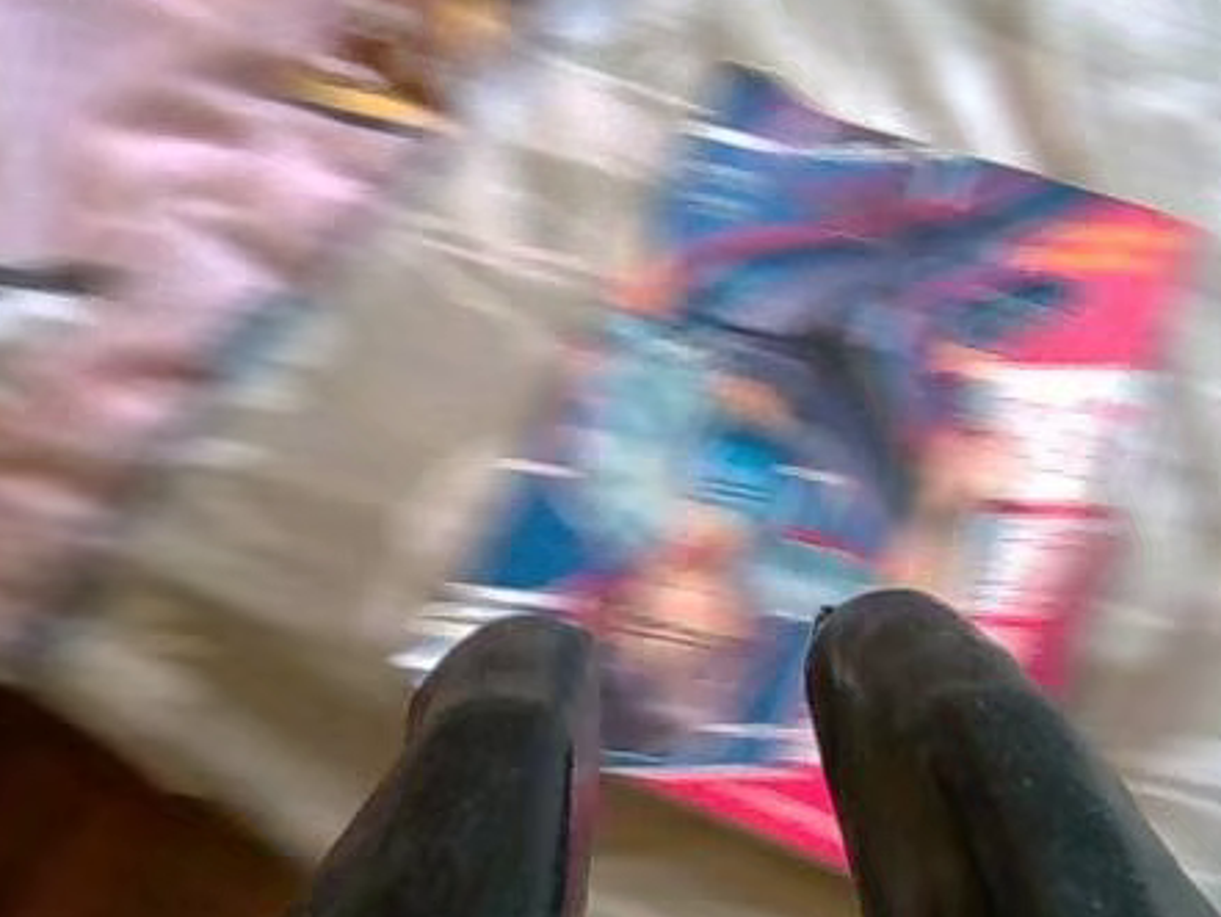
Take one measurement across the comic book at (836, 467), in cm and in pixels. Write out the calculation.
True size ≈ 15.2 cm
Edge pixels: (585, 340), (1090, 596)
Size in the image = sqrt((1090 - 585)^2 + (596 - 340)^2) = 566 px
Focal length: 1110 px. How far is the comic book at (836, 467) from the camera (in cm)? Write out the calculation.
Depth = focal length * true size / size in the image = 1110 * 15.2 / 566 = 29.8 cm
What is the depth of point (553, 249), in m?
0.32
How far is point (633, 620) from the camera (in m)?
0.28
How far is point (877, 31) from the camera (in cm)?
34.4
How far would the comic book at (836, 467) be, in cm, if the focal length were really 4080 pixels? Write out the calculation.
Depth = focal length * true size / size in the image = 4080 * 15.2 / 566 = 109.6 cm
